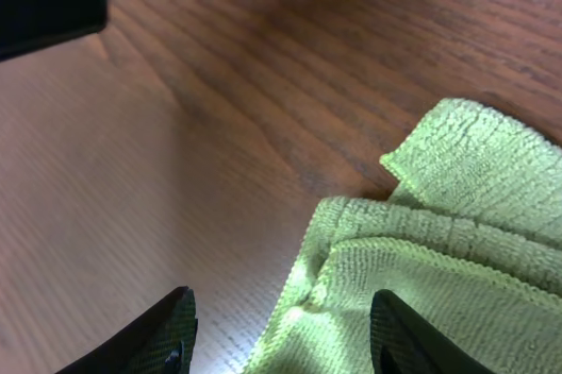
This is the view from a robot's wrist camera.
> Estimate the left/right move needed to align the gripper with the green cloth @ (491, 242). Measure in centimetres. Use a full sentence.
To be in line with the green cloth @ (491, 242), the fingertips should slide 7 centimetres right.
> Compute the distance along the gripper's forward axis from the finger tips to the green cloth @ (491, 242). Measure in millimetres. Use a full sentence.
The green cloth @ (491, 242) lies ahead of the gripper tips, along the gripper axis, by 25 millimetres.
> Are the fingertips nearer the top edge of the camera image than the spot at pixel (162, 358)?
Yes.
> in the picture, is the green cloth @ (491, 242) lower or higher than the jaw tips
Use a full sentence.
The green cloth @ (491, 242) is higher in the picture.
